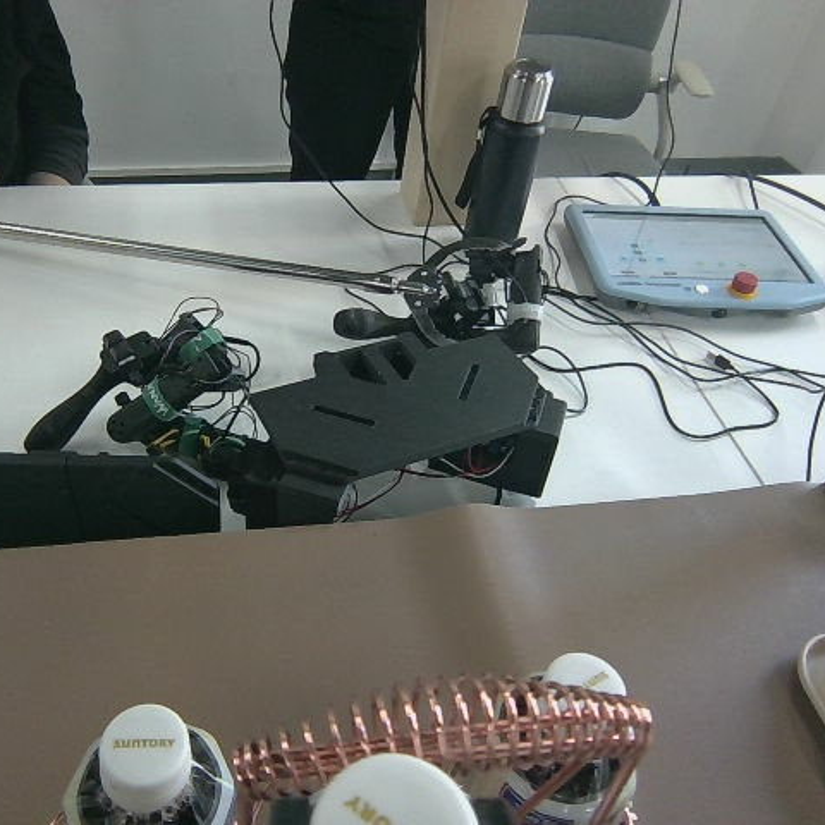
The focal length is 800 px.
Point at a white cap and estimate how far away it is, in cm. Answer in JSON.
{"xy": [145, 743], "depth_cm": 26.6}
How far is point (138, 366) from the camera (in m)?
0.723
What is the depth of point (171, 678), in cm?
50.5
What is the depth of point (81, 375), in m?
0.839
